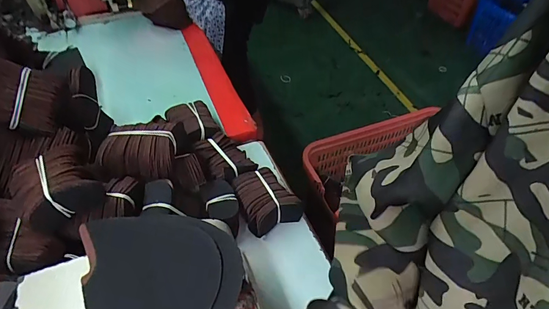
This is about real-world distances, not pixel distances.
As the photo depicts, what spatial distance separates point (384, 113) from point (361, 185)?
183.1 cm

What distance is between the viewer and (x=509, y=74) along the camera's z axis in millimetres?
222

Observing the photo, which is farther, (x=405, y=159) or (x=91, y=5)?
(x=91, y=5)

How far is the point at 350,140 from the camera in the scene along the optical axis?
4.395ft

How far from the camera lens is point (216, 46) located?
96.6 cm

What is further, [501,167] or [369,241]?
[369,241]

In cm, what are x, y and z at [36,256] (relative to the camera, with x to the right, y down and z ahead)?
(-27.2, 11.7, 41.5)

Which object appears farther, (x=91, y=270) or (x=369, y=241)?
(x=91, y=270)

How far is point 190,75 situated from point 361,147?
776 mm

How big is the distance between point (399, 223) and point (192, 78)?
2.109ft

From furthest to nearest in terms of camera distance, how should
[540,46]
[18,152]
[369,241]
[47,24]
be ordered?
[47,24], [18,152], [369,241], [540,46]

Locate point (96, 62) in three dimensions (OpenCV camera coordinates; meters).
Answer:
(-0.406, -0.209, 0.826)

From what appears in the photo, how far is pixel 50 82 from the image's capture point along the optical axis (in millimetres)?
490

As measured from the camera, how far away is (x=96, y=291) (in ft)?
1.158

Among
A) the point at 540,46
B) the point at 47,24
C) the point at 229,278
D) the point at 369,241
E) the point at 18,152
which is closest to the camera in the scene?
the point at 540,46

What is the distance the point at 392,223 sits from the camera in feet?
0.925

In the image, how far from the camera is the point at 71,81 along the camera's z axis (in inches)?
22.95

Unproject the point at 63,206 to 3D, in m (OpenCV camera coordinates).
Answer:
(-0.235, 0.058, 0.405)

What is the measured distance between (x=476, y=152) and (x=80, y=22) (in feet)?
3.305

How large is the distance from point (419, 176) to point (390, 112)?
6.127ft

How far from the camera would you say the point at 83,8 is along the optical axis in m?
0.916

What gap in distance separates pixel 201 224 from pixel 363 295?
7.98 inches

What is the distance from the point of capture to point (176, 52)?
0.877 m
